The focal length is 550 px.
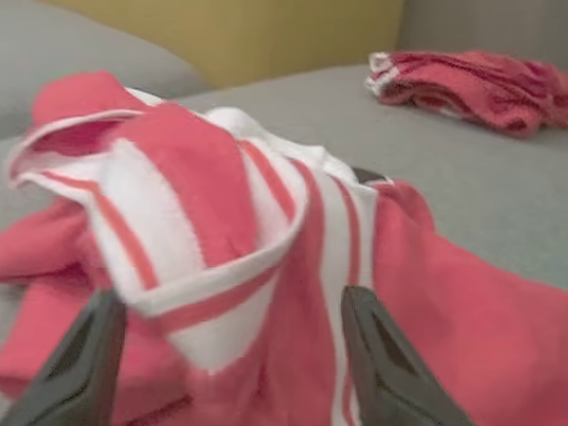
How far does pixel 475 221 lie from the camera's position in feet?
1.050

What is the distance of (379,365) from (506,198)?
0.970 ft

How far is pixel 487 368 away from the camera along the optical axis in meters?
0.178

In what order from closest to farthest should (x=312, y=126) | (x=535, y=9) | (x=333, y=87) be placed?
(x=312, y=126)
(x=333, y=87)
(x=535, y=9)

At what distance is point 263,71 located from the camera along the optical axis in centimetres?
73.4

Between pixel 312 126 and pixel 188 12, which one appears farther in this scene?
pixel 188 12

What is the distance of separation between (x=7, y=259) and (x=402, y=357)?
0.538 ft

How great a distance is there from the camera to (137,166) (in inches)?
4.88

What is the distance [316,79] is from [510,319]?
1.384ft

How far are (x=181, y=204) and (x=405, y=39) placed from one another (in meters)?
0.869

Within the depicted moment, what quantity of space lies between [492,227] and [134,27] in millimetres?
695

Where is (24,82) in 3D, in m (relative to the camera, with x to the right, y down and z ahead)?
(-0.269, -0.136, 0.560)

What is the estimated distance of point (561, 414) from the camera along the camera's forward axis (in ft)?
0.589

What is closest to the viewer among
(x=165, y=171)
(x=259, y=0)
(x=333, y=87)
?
(x=165, y=171)

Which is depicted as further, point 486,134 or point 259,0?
point 259,0

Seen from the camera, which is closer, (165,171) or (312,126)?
(165,171)

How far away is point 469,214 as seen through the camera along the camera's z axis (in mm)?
326

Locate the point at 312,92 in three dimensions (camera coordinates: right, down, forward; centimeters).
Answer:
(2.4, -10.8, 51.5)

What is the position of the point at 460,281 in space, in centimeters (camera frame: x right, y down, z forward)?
(6.4, 2.5, 20.5)

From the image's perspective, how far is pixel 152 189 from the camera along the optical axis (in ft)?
0.387

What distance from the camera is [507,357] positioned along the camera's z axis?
180mm

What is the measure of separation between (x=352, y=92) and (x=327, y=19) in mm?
259

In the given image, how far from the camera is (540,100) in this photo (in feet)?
1.427
